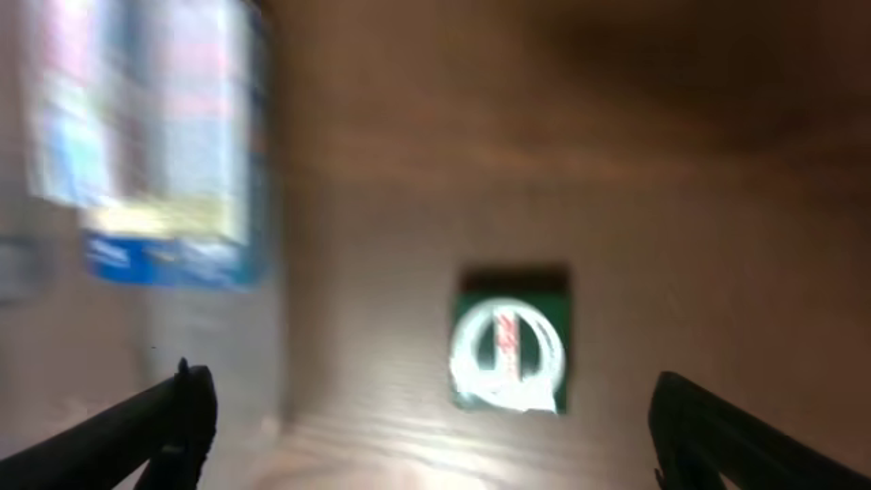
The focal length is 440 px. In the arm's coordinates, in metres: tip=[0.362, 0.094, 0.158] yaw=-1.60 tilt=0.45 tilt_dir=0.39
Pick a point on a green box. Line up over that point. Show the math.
Green box: pixel (508, 339)
Going straight down, the gripper lands at: (484, 302)
Error right in the picture: about 0.013 m
Error up in the picture: about -0.019 m
Picture right, in the arm's axes = (cos(yaw), sin(yaw)) = (cos(-1.60), sin(-1.60)) = (-0.029, -1.000)
Picture up, in the arm's axes = (-sin(yaw), cos(yaw)) = (1.000, -0.029)
Move = error right * picture right + error up * picture up = 0.013 * (-0.029, -1.000) + (-0.019) * (1.000, -0.029) = (-0.019, -0.012) m
New position = tip + move = (0.362, 0.094) + (-0.019, -0.012) = (0.343, 0.082) m
Length of the move = sqrt((-0.019)^2 + (-0.012)^2) = 0.022 m
Lined up already (within 0.02 m)? 0.022 >= 0.02, so no
